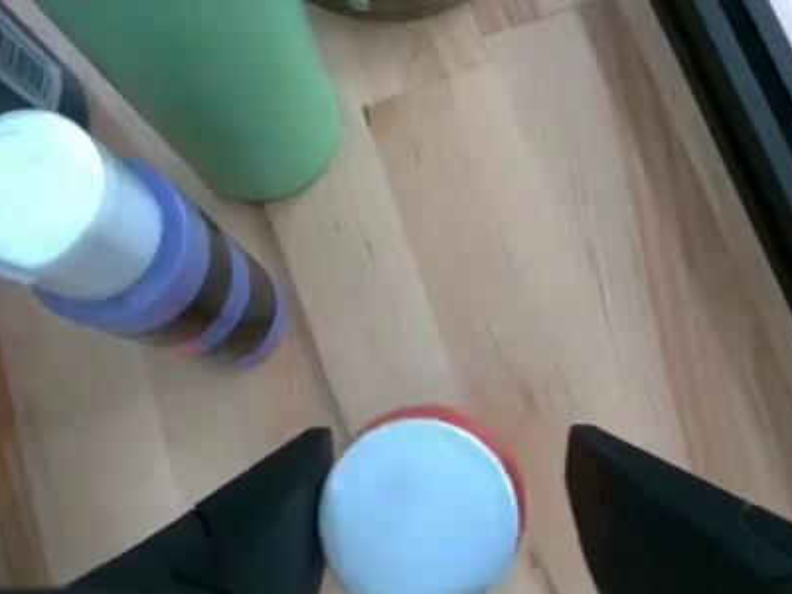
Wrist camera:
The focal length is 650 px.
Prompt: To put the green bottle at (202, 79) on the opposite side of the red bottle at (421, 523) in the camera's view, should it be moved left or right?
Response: Right

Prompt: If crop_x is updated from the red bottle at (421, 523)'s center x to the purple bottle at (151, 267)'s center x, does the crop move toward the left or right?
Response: Left

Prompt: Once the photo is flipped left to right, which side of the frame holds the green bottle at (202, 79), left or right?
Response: Right

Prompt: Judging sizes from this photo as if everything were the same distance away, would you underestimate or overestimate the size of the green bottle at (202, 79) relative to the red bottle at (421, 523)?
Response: Underestimate

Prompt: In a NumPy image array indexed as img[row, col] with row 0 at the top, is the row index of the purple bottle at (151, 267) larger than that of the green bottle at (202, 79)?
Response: Yes

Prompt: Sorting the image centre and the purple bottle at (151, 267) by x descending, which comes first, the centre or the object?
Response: The centre

